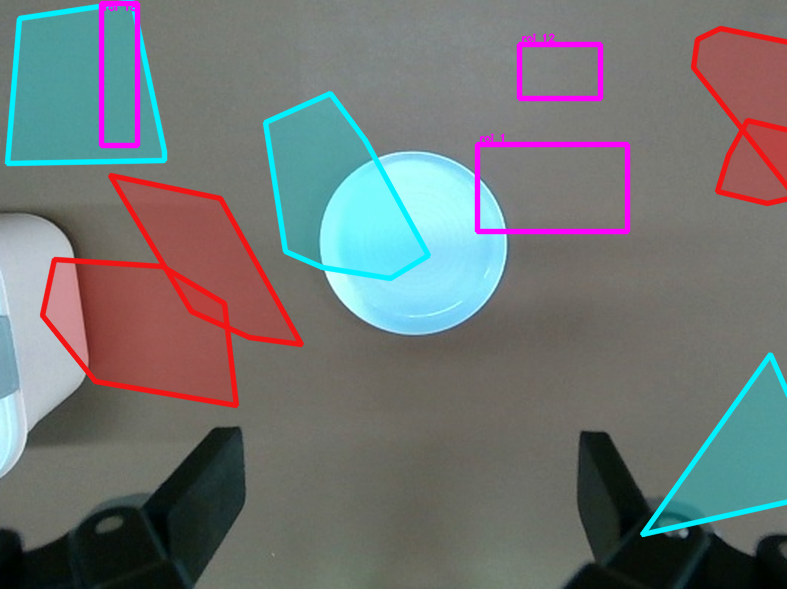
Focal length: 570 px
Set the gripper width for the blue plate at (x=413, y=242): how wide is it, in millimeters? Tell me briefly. It's about 186mm across.
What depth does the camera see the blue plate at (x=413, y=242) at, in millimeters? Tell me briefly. The blue plate at (x=413, y=242) sits about 581mm away.
